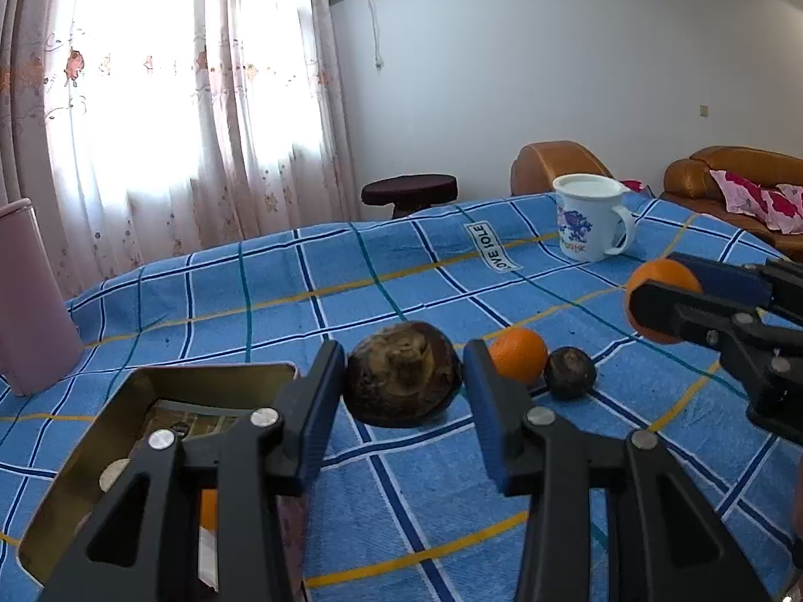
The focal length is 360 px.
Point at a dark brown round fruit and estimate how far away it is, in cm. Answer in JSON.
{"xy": [405, 372], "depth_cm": 10.7}
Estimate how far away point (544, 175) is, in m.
1.31
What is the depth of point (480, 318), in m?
0.33
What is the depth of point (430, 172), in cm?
252.1
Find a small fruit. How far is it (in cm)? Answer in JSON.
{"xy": [669, 272], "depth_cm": 11.6}
